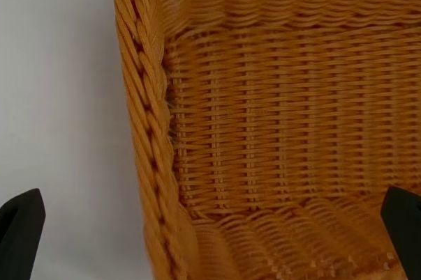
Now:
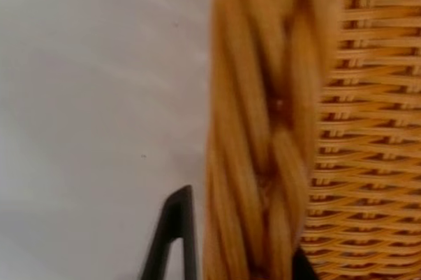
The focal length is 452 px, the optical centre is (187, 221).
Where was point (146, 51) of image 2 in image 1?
[104, 93]
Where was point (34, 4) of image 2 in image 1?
[50, 77]
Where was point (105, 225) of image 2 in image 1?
[96, 189]
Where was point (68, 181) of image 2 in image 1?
[74, 164]
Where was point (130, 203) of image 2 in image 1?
[108, 175]
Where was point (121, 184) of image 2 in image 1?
[102, 164]
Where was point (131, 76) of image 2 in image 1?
[99, 105]
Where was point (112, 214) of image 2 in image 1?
[99, 182]
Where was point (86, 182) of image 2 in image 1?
[83, 164]
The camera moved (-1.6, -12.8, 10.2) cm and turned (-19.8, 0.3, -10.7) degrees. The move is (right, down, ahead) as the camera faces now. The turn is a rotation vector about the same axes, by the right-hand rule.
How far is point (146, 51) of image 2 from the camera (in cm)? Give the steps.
Match in image 1: (104, 93)
Lens distortion: small
Corrected for the turn = (104, 93) rotated by (19.8, -0.3, 10.7) degrees = (132, -120)
Shift in y = -120 - 51 = -171 px
Pixels from centre = -120 - 221 = -341 px
Depth = (focal length × move down - pixels from centre × move ahead) / shift = (452 × (-12.8) - (-341) × 10.2) / (-171) = (-5785.6 - (-3478.2)) / (-171) = -2307.4 / (-171) = 13.5 cm
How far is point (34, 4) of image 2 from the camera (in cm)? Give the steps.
Match in image 1: (50, 77)
Lens distortion: small
Corrected for the turn = (50, 77) rotated by (19.8, -0.3, 10.7) degrees = (70, -156)
Shift in y = -156 - 4 = -160 px
Pixels from centre = -156 - 221 = -377 px
Depth = (focal length × move down - pixels from centre × move ahead) / shift = (452 × (-12.8) - (-377) × 10.2) / (-160) = (-5785.6 - (-3845.4)) / (-160) = -1940.2 / (-160) = 12.1 cm
